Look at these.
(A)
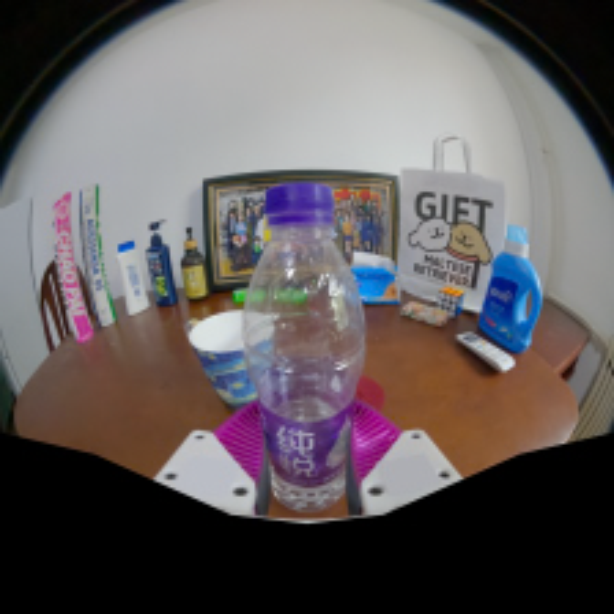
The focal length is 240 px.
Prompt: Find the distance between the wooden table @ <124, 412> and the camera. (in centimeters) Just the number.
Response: 23.8

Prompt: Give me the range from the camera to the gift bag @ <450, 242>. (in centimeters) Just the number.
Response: 50.1

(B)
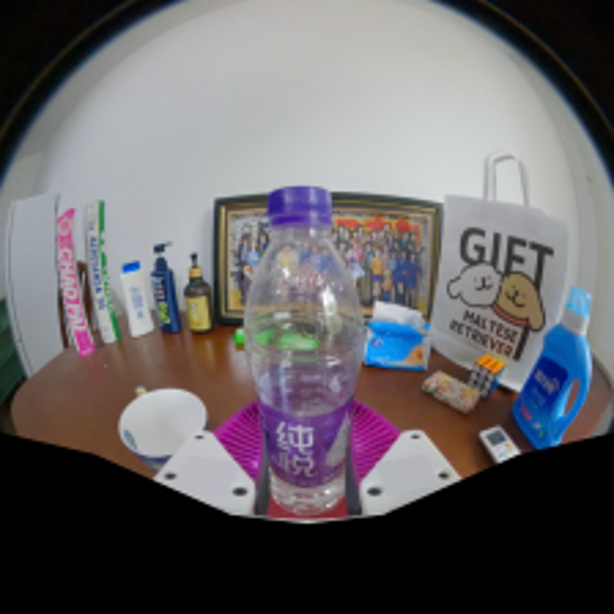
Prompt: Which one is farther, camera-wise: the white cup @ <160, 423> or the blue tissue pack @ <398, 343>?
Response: blue tissue pack

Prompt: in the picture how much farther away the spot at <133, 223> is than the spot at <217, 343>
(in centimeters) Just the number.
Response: 10.6

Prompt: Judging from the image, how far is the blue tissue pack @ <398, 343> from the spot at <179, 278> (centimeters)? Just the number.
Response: 67.1

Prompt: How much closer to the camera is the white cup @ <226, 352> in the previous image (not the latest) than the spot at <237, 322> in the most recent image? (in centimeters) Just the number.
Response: 42.4

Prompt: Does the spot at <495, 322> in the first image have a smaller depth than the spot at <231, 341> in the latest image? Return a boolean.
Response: True

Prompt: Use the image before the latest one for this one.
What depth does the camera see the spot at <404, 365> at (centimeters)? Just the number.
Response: 35.1

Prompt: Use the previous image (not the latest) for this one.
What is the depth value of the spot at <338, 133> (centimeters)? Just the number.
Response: 62.3

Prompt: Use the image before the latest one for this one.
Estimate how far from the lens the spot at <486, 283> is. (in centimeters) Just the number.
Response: 45.2

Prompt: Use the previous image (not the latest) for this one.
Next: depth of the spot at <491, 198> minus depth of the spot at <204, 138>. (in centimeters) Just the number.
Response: -20.3

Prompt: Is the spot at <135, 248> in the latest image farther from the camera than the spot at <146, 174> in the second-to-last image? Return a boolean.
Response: True

